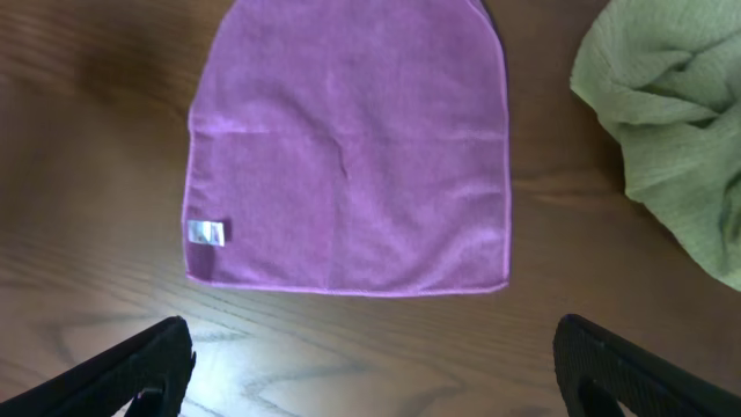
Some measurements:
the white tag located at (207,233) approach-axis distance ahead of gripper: 9.1 in
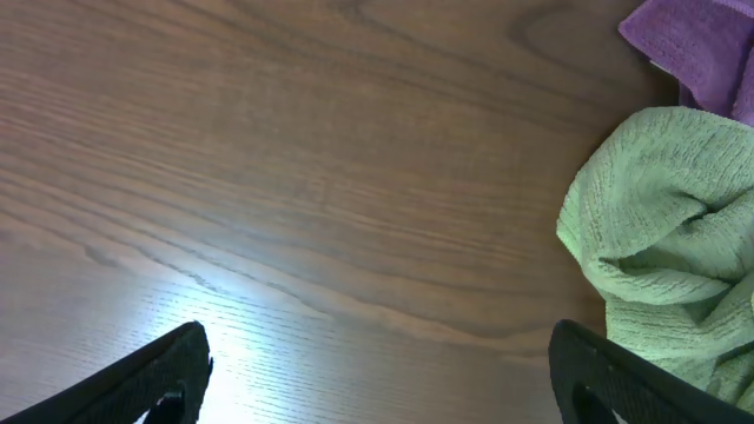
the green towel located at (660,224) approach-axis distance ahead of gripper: 6.8 in
